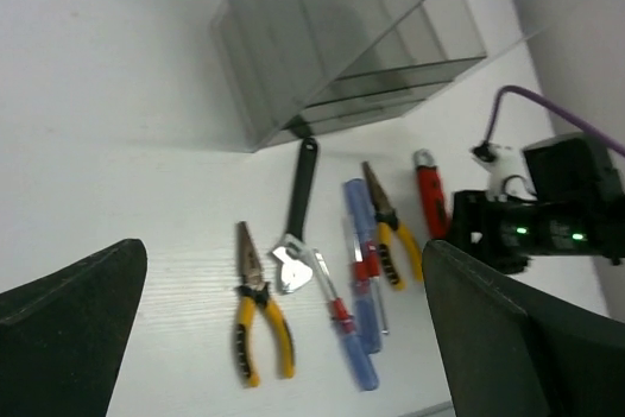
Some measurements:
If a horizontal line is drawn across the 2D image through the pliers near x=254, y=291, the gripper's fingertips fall above it.
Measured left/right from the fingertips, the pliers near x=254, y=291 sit 4.1 cm left.
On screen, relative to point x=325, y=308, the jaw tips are higher.
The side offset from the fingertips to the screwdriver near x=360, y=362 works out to 6.9 cm right.
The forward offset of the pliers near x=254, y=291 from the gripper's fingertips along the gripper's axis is 13.9 cm.
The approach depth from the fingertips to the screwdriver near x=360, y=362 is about 9.5 cm.
